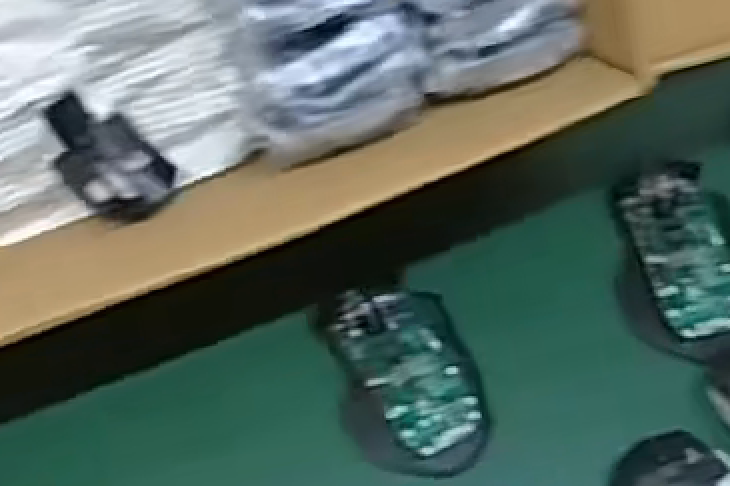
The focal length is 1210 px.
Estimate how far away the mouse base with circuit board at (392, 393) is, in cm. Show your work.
Endpoints: (376, 286), (439, 478)
Actual span ≈ 10.7 cm
Span in the image = √((439 - 376)² + (478 - 286)²) = 202 px
Distance = focal length × actual span / span in the image = 1210 × 10.7 / 202 = 64.1 cm
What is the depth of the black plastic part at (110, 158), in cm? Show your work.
Endpoints: (48, 102), (156, 213)
Actual span ≈ 7.3 cm
Span in the image = √((156 - 48)² + (213 - 102)²) = 155 px
Distance = focal length × actual span / span in the image = 1210 × 7.3 / 155 = 57.0 cm
